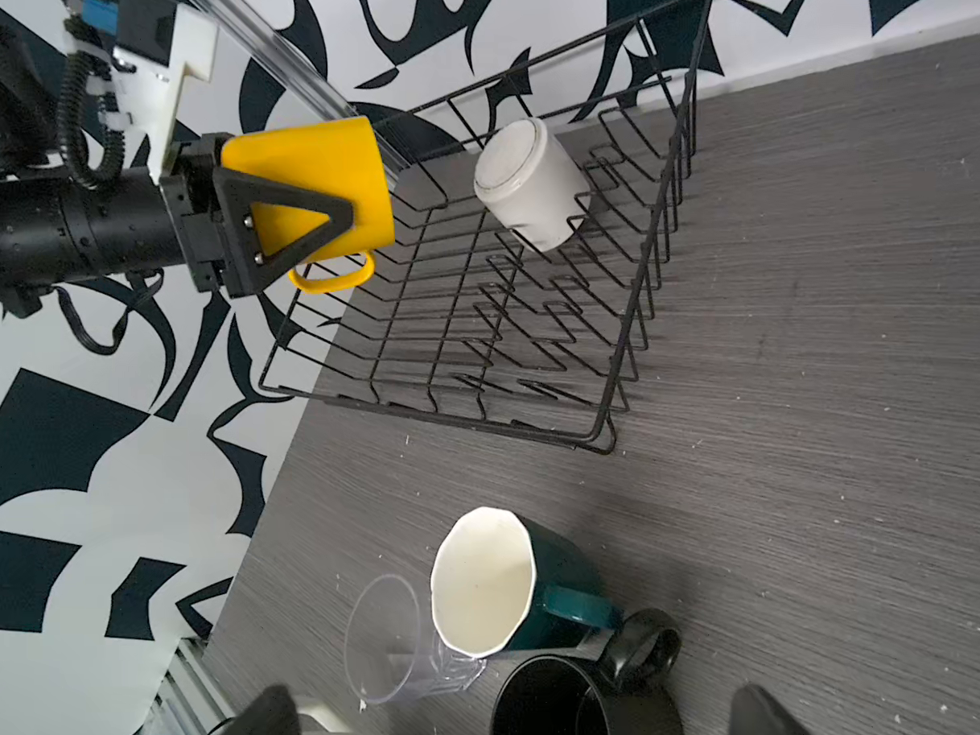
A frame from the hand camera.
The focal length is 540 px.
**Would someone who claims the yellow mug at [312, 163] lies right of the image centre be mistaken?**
yes

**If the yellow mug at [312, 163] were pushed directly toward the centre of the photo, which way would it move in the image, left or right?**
right

